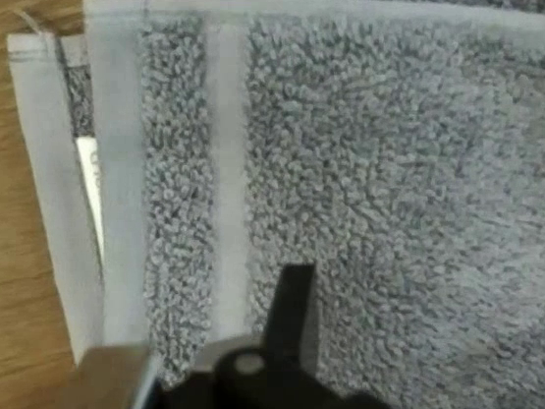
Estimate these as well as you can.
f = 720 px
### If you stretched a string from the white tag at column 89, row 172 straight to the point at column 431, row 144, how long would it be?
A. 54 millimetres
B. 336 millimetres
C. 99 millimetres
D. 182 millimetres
C.

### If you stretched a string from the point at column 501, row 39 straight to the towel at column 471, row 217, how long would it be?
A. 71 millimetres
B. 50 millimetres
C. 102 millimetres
B.

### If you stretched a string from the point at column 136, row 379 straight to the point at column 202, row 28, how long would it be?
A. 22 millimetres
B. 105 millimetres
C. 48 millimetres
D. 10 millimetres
B.

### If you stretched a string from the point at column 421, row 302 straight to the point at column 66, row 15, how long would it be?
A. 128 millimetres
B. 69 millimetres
A.

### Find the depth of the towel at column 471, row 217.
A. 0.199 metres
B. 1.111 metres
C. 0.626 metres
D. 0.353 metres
A.

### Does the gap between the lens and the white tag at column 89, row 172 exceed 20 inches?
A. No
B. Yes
A.

